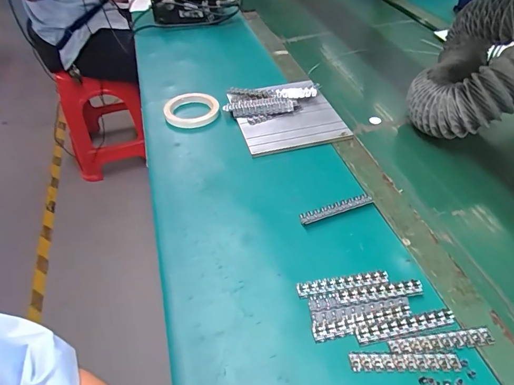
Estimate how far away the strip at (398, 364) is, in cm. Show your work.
Edge pixels: (350, 362), (461, 362)
True size ~ 11.1 cm
Size in the image = 461 - 350 = 111 px
Focal length ~ 370 px
Distance = focal length * true size / size in the image = 370 * 11.1 / 111 = 37.0 cm
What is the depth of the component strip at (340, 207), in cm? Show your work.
Edge pixels: (299, 220), (371, 197)
True size ~ 10.4 cm
Size in the image = sqrt((371 - 299)**2 + (220 - 197)**2) = 76 px
Distance = focal length * true size / size in the image = 370 * 10.4 / 76 = 50.6 cm
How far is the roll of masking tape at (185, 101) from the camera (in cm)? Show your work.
Edge pixels: (163, 110), (219, 110)
True size ~ 10.5 cm
Size in the image = 219 - 163 = 56 px
Distance = focal length * true size / size in the image = 370 * 10.5 / 56 = 69.4 cm
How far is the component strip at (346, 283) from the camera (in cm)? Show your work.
Edge pixels: (296, 291), (388, 275)
True size ~ 10.9 cm
Size in the image = sqrt((388 - 296)**2 + (291 - 275)**2) = 93 px
Distance = focal length * true size / size in the image = 370 * 10.9 / 93 = 43.4 cm
